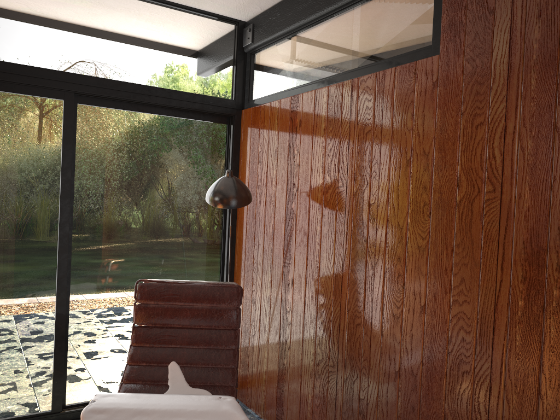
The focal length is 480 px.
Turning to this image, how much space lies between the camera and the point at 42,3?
8.85 feet

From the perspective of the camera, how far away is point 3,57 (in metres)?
2.61

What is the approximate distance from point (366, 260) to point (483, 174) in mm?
704

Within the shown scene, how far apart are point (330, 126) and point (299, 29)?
707 mm

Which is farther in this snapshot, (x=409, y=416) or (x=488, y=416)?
(x=409, y=416)

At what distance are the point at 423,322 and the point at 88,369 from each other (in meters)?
2.08

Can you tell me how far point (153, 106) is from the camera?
3094mm

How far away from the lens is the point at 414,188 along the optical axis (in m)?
2.02

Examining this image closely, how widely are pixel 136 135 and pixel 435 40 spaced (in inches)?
74.3

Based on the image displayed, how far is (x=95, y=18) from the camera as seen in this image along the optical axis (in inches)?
112

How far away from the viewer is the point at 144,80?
3.02 meters

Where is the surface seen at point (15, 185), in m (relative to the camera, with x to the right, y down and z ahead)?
(-1.45, -0.14, 2.67)

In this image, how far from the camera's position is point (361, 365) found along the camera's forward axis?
7.40 feet

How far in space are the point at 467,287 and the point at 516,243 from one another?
26 centimetres

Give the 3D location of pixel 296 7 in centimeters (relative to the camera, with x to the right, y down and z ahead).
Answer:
(10, -117, 281)

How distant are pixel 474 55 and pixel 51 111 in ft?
7.30

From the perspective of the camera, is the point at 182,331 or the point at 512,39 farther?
the point at 182,331

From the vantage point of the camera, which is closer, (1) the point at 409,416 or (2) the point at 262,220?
(1) the point at 409,416

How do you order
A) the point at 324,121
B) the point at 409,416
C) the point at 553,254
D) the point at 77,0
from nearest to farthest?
the point at 553,254 → the point at 409,416 → the point at 324,121 → the point at 77,0

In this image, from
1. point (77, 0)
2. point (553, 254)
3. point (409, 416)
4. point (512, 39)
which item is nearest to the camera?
point (553, 254)

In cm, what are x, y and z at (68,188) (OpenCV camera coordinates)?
(-123, -12, 280)

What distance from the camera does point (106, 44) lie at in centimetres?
289

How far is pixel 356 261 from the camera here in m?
2.31
